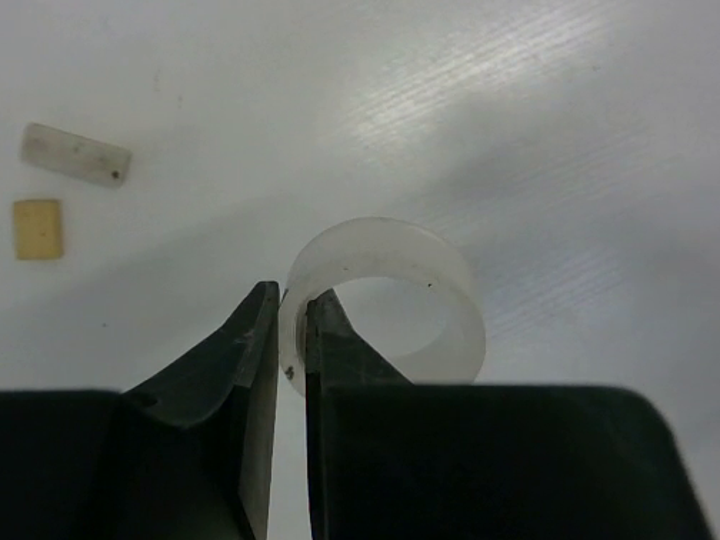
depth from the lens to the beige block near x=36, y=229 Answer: 29.7 cm
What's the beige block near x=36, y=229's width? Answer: 2.4 cm
